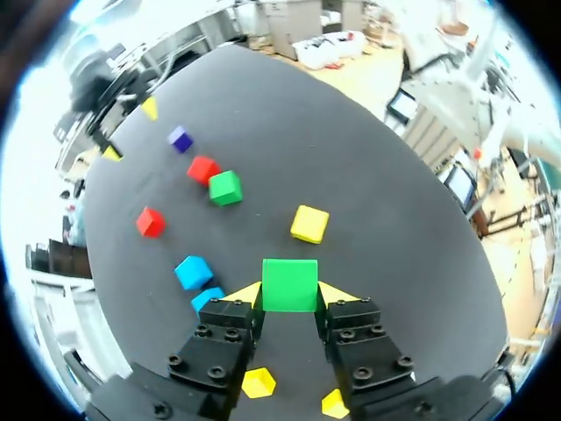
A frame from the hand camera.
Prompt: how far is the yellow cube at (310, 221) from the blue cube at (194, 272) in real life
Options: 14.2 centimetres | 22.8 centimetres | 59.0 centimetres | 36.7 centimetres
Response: 14.2 centimetres

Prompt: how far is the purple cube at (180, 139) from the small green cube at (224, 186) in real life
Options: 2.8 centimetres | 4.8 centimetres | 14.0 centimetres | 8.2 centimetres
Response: 14.0 centimetres

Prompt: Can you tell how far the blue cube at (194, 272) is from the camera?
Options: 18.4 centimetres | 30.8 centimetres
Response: 18.4 centimetres

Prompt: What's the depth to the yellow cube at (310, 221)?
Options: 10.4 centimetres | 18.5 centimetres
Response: 18.5 centimetres

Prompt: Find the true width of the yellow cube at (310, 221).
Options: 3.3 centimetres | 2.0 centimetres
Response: 3.3 centimetres

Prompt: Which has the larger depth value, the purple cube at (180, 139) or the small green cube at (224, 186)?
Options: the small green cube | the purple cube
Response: the purple cube

